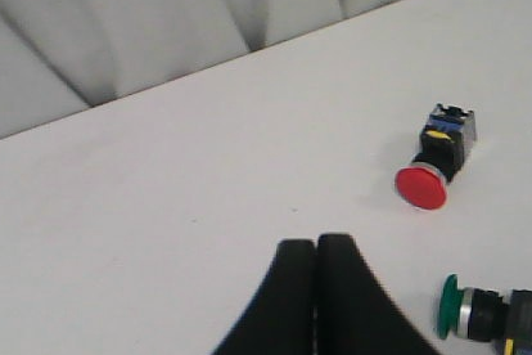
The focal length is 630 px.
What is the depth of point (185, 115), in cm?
58.2
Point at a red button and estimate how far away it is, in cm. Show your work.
Position in the image: (422, 187)
Edges: (398, 175), (445, 198)
Span in pixels = sqrt((445 - 398)**2 + (198 - 175)**2) = 52 px
Actual span ~ 3.6 cm
Distance = focal length * actual span / span in pixels = 630 * 3.6 / 52 = 43.6 cm
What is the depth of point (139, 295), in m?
0.45
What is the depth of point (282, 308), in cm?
8.6
